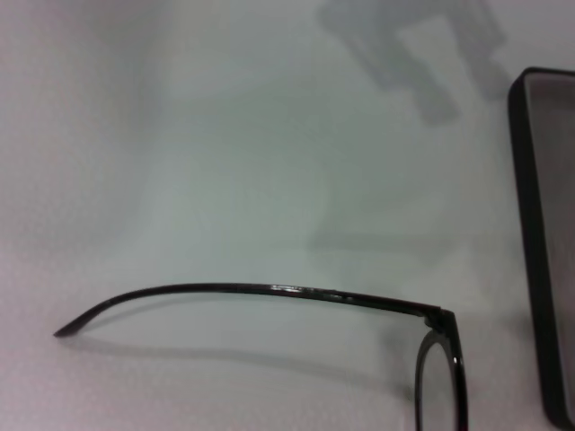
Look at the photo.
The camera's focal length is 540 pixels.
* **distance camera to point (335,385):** 20.2 cm
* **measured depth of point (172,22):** 23.6 cm
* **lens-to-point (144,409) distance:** 19.0 cm
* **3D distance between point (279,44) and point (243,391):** 14.7 cm
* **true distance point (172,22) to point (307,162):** 8.5 cm
